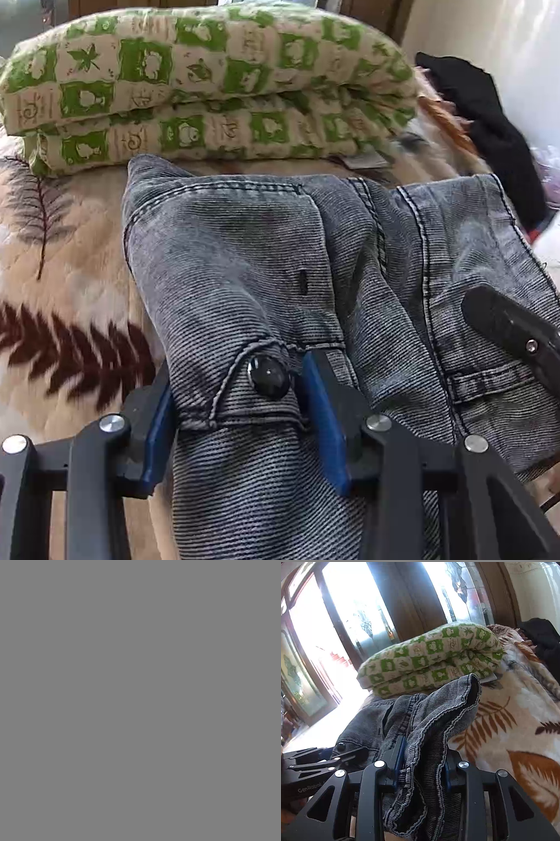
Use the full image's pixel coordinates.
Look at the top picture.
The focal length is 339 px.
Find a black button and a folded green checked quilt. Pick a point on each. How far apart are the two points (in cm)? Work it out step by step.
Black button: pixel (270, 377), depth ≈ 9.3 cm
Folded green checked quilt: pixel (205, 85), depth ≈ 26.3 cm
Gap across the image ≈ 19.6 cm
Depth gap = 26.3 - 9.3 = 17.0 cm
Total distance = √(gap across the image² + depth gap²) = √(19.6² + 17.0²) = 25.9 cm
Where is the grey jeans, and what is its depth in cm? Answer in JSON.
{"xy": [275, 272], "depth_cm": 13.4}
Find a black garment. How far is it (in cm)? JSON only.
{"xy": [490, 135], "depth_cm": 37.5}
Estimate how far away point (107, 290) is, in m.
0.235
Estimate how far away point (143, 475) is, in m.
0.062
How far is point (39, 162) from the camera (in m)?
0.281
